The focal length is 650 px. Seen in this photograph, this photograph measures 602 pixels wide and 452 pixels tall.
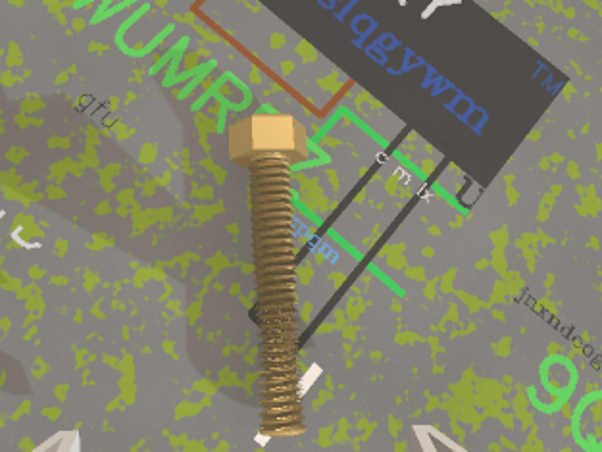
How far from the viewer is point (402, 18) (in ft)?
0.553

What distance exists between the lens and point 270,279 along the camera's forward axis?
0.139 metres

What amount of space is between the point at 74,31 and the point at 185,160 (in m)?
0.043

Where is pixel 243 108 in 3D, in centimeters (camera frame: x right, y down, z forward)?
(-1.4, -2.9, 15.6)

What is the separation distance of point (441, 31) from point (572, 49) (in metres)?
0.036

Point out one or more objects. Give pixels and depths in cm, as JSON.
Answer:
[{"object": "bolt", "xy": [272, 237], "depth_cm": 13.9}]

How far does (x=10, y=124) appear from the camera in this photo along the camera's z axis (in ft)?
0.477

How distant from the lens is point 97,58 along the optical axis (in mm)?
152

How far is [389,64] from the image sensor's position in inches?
6.50

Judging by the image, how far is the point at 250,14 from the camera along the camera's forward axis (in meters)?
0.161

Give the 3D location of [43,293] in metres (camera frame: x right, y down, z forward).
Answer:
(-0.056, 0.015, 0.140)

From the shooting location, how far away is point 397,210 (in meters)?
0.158

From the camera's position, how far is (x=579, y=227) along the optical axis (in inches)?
6.51

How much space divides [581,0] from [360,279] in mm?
101
